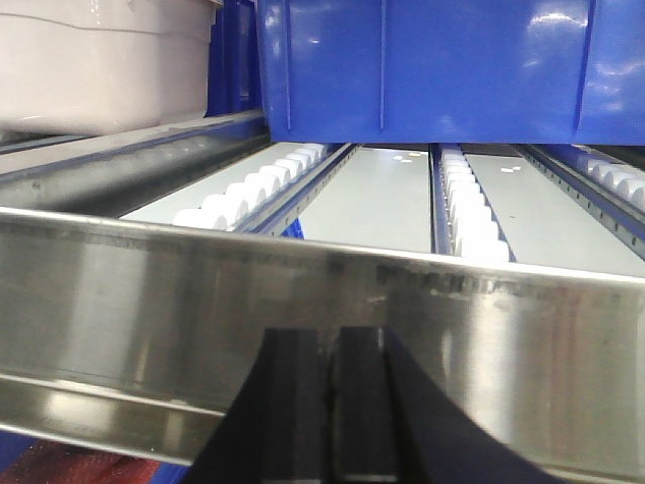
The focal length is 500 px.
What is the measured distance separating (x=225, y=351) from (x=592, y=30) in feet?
1.513

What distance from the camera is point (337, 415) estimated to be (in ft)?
0.277

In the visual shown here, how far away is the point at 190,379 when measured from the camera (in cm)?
17.4

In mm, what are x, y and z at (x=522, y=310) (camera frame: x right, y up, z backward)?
(59, -20, -150)

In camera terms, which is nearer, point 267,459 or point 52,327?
point 267,459

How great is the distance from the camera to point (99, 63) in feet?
1.505

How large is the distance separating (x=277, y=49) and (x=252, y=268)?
422 millimetres

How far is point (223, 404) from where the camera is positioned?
17.3 centimetres

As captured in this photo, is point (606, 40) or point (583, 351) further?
point (606, 40)

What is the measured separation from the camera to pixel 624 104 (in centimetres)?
47.2

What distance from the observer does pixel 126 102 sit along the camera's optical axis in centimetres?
47.3

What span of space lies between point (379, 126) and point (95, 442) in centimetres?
41.6

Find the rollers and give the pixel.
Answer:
[471,211]

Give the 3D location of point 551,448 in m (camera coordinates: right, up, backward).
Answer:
(0.069, -0.063, -0.156)

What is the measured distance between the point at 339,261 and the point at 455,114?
1.310 ft

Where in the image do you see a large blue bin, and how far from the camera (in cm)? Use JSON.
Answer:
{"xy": [446, 68], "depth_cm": 49.7}

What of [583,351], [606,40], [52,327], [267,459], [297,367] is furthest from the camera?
[606,40]

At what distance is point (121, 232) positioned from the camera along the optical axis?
17.4 cm

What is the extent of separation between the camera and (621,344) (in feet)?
0.485
